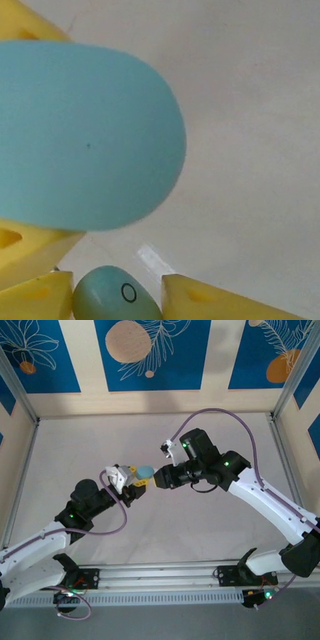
Q: What's the camera's distance to point (x=56, y=186) (m)?
A: The depth is 0.085m.
Q: What's the camera's distance to the teal case seen at (x=53, y=134) (m)?
A: The depth is 0.084m.
Q: What's the camera's distance to the teal earbud seen at (x=115, y=315) (m)?
A: The depth is 0.083m.
Q: What's the camera's distance to point (x=309, y=251) (m)?
A: The depth is 0.326m.
Q: What's the camera's distance to point (x=7, y=181) (m)?
A: The depth is 0.085m.
